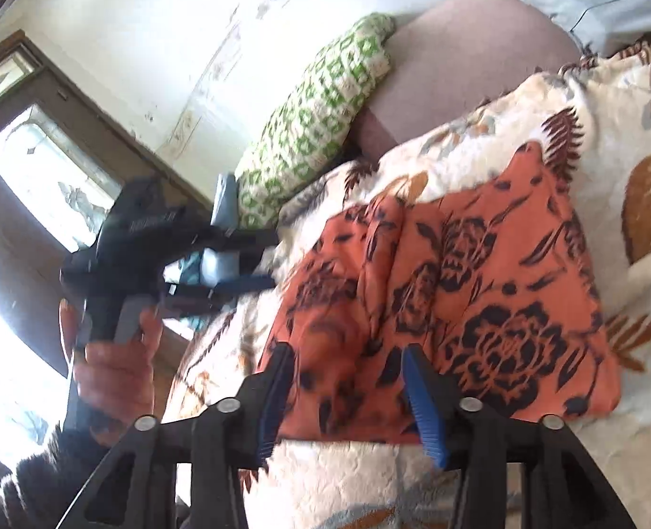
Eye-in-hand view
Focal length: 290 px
Need depth of the cream leaf-print blanket seen at (367, 484) from the camera. Answer in a sentence. Answer: The depth of the cream leaf-print blanket seen at (367, 484) is 17.2 cm.
So how far is the cream leaf-print blanket seen at (367, 484) from pixel (144, 65)? Answer in a sentence. Answer: The direct distance between the cream leaf-print blanket seen at (367, 484) and pixel (144, 65) works out to 146.5 cm.
What's the camera depth reading for pixel (131, 289)? Answer in a sentence. Answer: Looking through the camera, pixel (131, 289) is about 17.5 cm away.
camera to pixel (144, 65) distance pls
Answer in a sentence. Answer: The distance from the camera to pixel (144, 65) is 85.0 cm.
